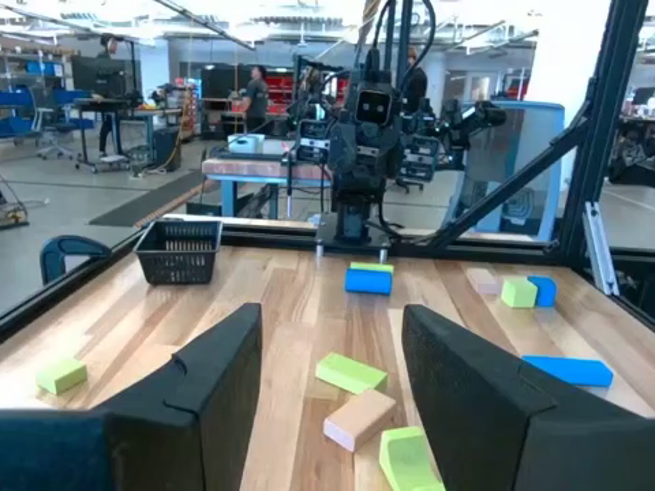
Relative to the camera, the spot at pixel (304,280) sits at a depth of 25.5 inches.
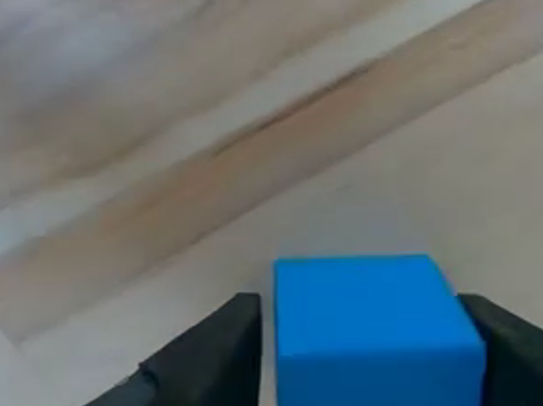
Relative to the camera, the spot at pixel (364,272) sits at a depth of 4.3 inches.
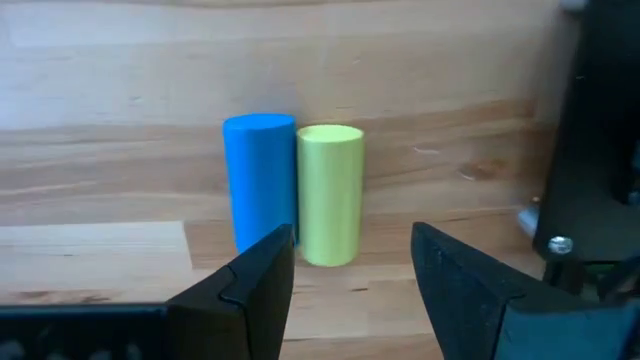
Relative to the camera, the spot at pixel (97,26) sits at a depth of 5.5 inches.
